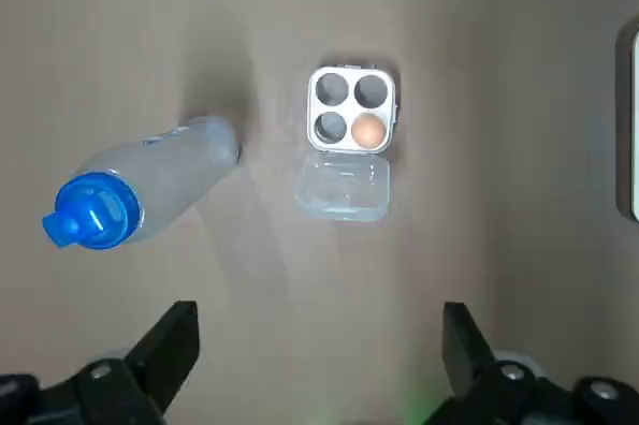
[INFO] lateral and vertical end effector move to the brown egg: right: 1.2 in, up: 2.3 in
[INFO] tool tip to the brown egg along axis: 13.8 in
